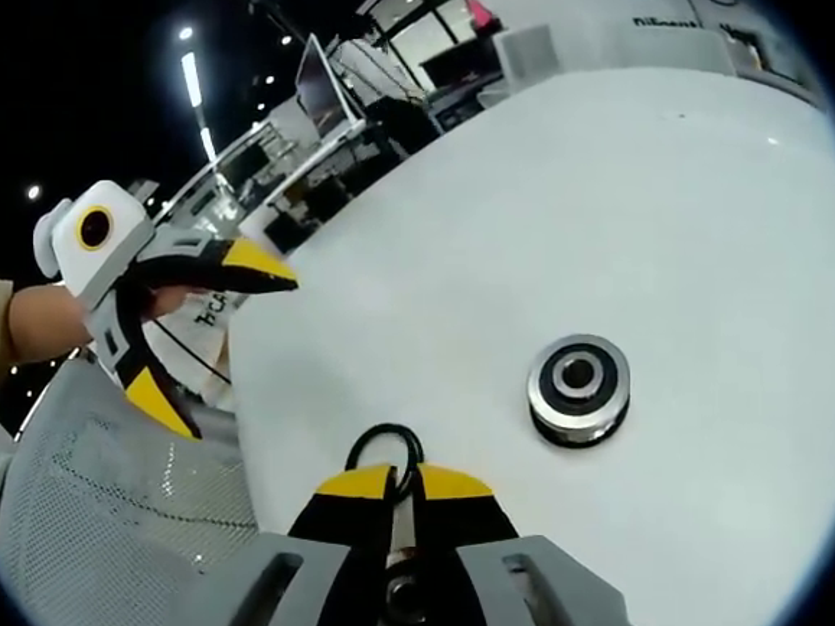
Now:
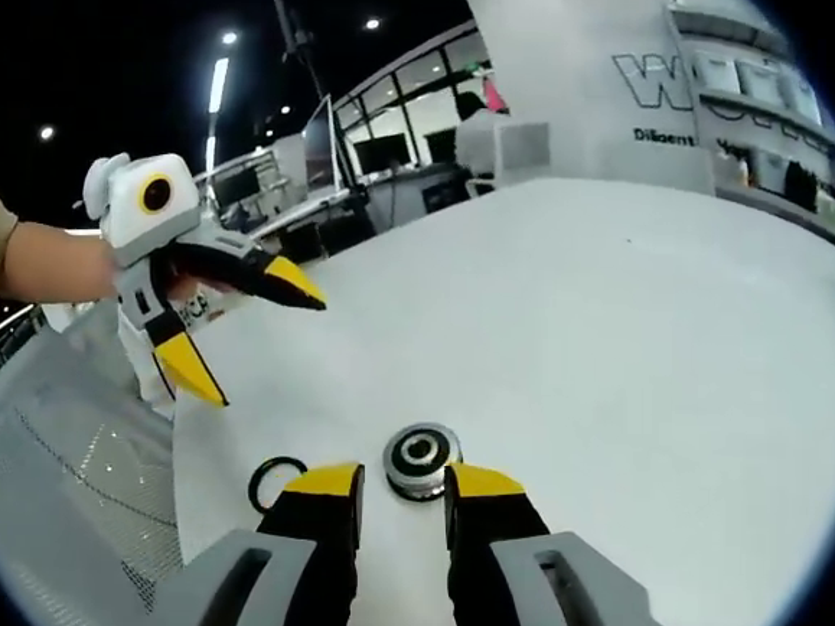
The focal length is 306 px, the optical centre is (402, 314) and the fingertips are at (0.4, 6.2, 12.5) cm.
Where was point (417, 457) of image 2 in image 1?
[576, 388]
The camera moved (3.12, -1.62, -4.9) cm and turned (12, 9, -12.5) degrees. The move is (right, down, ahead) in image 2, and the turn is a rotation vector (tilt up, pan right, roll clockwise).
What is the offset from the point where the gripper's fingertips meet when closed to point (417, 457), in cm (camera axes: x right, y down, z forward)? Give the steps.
Same point in image 1: (576, 388)
Lens distortion: too large to triangulate
Depth ~ 14.5 cm
Right of the camera ~ 0.8 cm
Down from the camera ~ 7.4 cm
From the fingertips = (right, down, depth) - fingertips = (0.8, 7.4, 14.5) - (0.4, 6.2, 12.5) = (0.4, 1.2, 2.0) cm
Between the fingers? no
